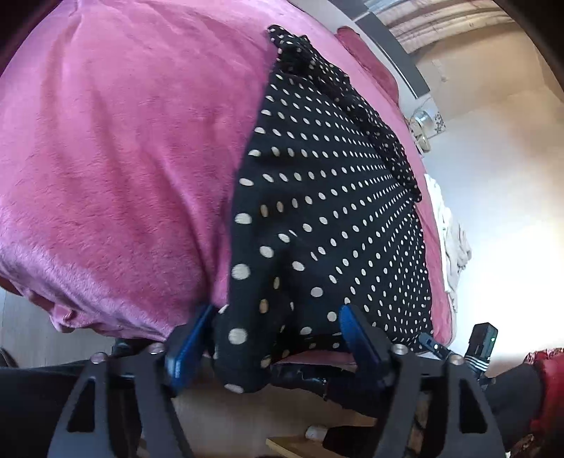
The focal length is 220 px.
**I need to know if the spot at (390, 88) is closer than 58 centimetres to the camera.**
Nope

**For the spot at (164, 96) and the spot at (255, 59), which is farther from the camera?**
The spot at (255, 59)

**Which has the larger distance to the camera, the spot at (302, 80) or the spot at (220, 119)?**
The spot at (302, 80)

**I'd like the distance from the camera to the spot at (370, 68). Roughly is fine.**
Approximately 98 centimetres

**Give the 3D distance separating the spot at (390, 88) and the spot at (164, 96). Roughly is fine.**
Approximately 166 centimetres

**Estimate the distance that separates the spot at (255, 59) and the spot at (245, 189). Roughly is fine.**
Approximately 16 centimetres

